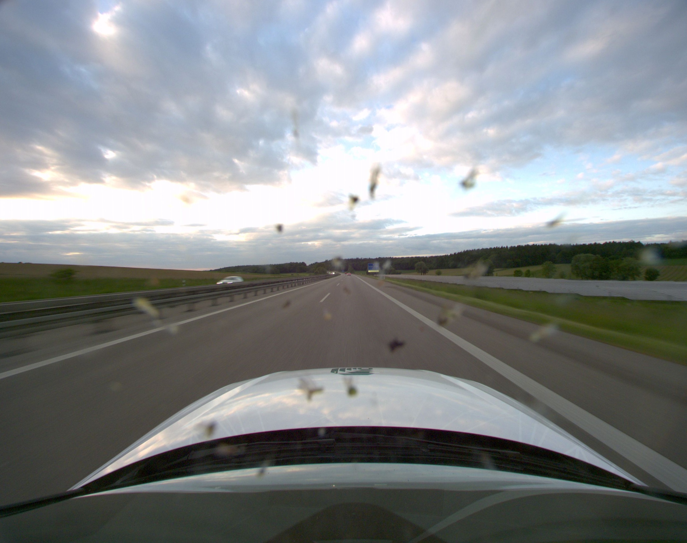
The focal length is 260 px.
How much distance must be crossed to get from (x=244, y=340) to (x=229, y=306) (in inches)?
303

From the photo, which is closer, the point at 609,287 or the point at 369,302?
the point at 369,302

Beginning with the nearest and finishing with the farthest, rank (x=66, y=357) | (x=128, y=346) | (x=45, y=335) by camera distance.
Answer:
(x=66, y=357) < (x=128, y=346) < (x=45, y=335)

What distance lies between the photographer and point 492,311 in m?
9.23

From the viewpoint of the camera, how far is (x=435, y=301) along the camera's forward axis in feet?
41.4

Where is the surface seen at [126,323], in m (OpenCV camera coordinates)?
(-7.51, 1.80, 8.70)

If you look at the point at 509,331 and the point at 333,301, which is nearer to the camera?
the point at 509,331

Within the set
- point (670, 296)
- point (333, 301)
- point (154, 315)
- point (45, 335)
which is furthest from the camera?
point (670, 296)

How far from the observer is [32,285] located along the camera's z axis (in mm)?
24622

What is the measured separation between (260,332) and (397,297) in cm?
980

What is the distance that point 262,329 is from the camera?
23.0ft

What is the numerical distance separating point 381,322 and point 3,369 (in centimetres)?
757

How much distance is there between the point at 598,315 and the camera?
7.77 metres

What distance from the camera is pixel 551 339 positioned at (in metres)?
5.54

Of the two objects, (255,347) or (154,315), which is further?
(154,315)

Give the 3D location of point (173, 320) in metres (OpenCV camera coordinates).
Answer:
(-6.15, 1.74, 9.03)

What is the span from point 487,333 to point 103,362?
7794 millimetres

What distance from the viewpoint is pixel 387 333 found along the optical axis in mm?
6215

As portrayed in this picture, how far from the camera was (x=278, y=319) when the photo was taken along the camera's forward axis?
27.8 feet

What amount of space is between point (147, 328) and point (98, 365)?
3.39m

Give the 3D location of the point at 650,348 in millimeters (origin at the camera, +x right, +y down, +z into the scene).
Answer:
(5494, 1403, 4671)

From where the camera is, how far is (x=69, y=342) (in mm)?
6245

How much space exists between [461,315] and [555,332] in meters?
2.76
